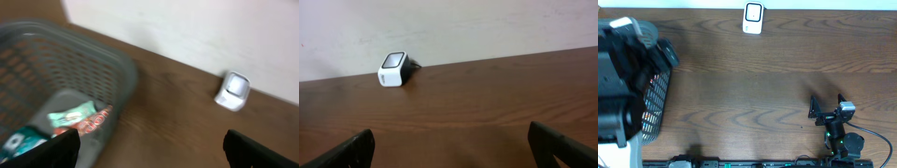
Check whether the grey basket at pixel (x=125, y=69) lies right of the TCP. No.
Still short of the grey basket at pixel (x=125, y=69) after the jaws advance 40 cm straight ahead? No.
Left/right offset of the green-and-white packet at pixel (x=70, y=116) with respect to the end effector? 23.8 cm left.
